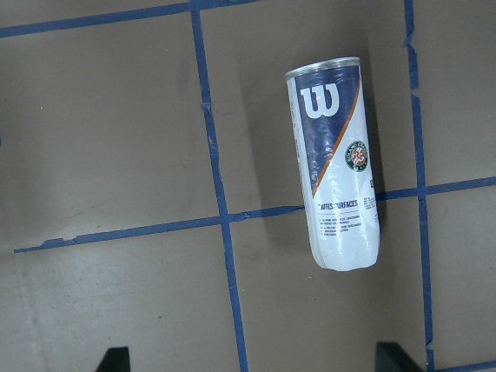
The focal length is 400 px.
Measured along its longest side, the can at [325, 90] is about 0.212m.
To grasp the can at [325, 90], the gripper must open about 0.070m.
